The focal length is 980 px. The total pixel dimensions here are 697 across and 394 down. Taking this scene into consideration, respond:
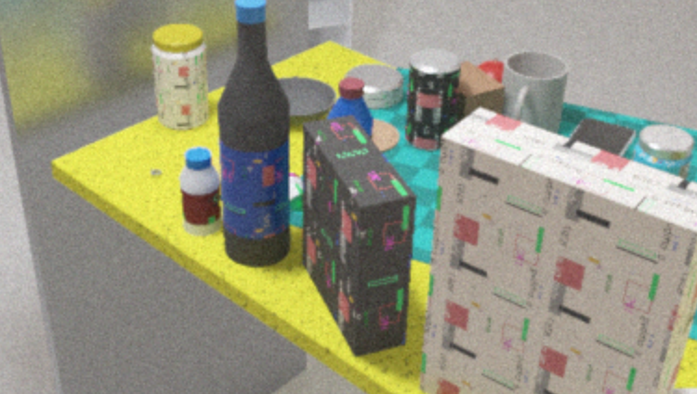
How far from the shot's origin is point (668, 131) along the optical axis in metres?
1.145

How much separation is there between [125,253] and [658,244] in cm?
99.2

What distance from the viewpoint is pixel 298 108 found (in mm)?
1387

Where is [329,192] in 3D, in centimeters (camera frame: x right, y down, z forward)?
(-1.8, -0.5, 95.3)

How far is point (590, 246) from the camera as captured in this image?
747mm

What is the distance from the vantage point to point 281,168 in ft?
3.395

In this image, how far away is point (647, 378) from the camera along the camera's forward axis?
0.771 m

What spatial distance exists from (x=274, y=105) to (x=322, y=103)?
39.8cm

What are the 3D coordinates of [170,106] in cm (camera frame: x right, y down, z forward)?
(-24.1, -12.2, 130.9)

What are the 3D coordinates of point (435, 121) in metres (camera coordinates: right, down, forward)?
(0.113, -0.098, 1.273)

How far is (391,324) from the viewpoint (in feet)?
3.181

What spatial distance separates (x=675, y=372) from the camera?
81.5 centimetres

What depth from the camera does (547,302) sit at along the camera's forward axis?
79.8 cm

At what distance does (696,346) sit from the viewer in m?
1.006
